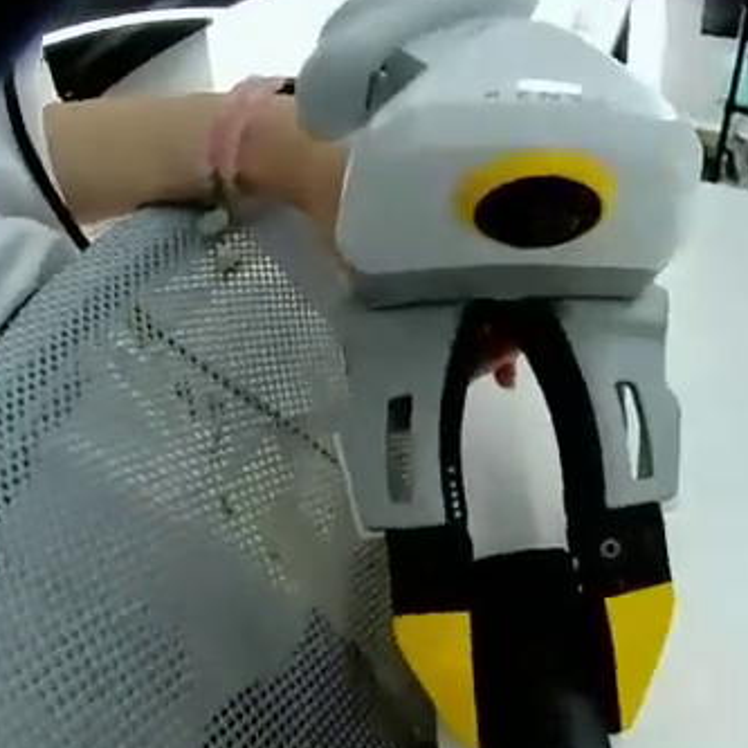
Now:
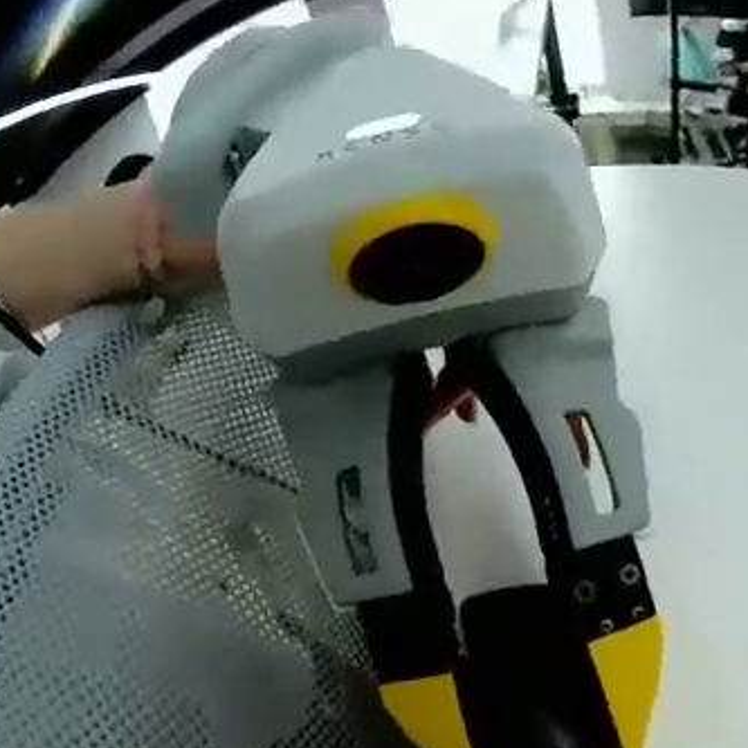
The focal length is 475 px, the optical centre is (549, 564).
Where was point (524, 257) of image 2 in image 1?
[631, 230]
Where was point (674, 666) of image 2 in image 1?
[674, 647]
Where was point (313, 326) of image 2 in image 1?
[427, 254]
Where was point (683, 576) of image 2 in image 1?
[689, 565]
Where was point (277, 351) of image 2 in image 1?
[373, 268]
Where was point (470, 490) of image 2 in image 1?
[492, 456]
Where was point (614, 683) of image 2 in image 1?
[626, 649]
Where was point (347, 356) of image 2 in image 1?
[438, 292]
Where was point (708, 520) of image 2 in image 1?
[717, 517]
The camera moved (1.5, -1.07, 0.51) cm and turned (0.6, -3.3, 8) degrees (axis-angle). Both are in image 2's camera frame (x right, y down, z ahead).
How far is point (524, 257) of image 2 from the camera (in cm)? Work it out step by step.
Match in image 1: (631, 230)
Lens distortion: too large to triangulate
Depth: about 6.3 cm
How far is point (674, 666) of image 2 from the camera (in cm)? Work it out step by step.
Match in image 1: (674, 647)
Lens distortion: small
Corrected for the turn = (674, 647) rotated by (-0.6, 3.3, -8) degrees = (715, 633)
Shift in x = 715 - 674 = 41 px
Pixels from centre = 715 - 549 = 166 px
Depth = (focal length * move right - pixels from centre * move ahead) / shift = (475 * 1.5 - 166 * 0.51) / 41 = (712.5 - 84.66) / 41 = 627.84 / 41 = 15.3 cm
